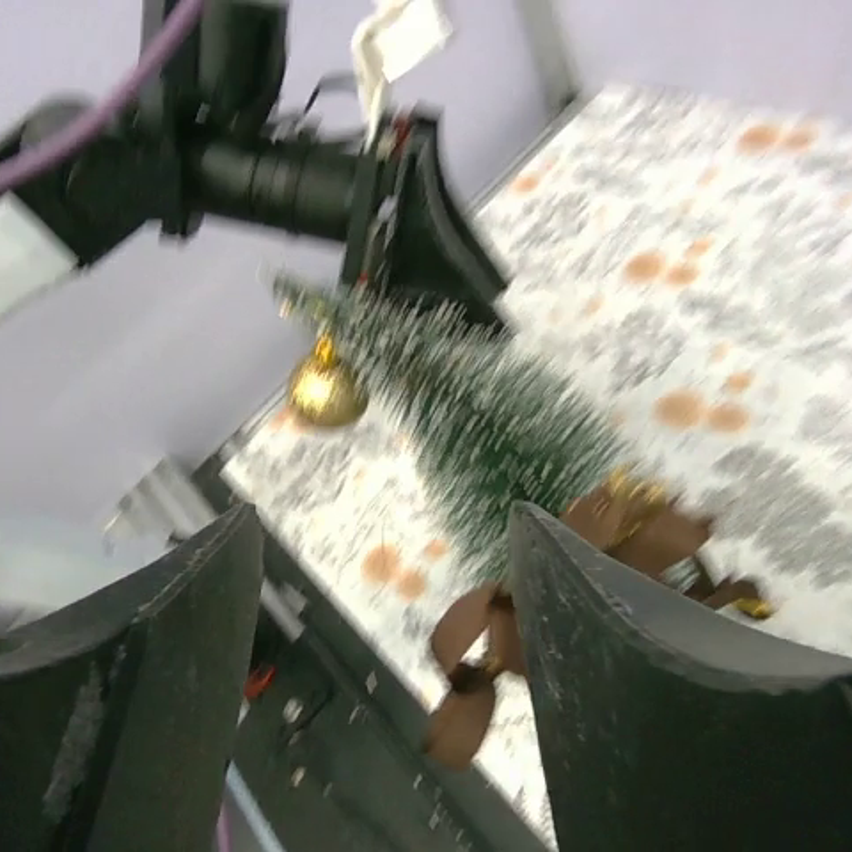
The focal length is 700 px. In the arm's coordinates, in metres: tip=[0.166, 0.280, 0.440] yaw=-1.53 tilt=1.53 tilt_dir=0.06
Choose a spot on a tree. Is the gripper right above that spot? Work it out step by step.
Tree: pixel (497, 418)
Spot straight below the gripper: (671, 819)
Error right in the image ≈ 0.002 m
Error up in the image ≈ 0.102 m
Image right, in the arm's axes = (cos(yaw), sin(yaw)) = (cos(-1.53), sin(-1.53)) = (0.041, -0.999)
Image up, in the arm's axes = (-sin(yaw), cos(yaw)) = (0.999, 0.041)
Move = error right × image right + error up × image up = 0.002 × (0.041, -0.999) + 0.102 × (0.999, 0.041) = (0.102, 0.002) m
New position = tip + move = (0.166, 0.280) + (0.102, 0.002) = (0.268, 0.282) m
Length of the move = √(0.102² + 0.002²) = 0.102 m
Lined up (within 0.02 m)? 0.102 ≥ 0.02, so no
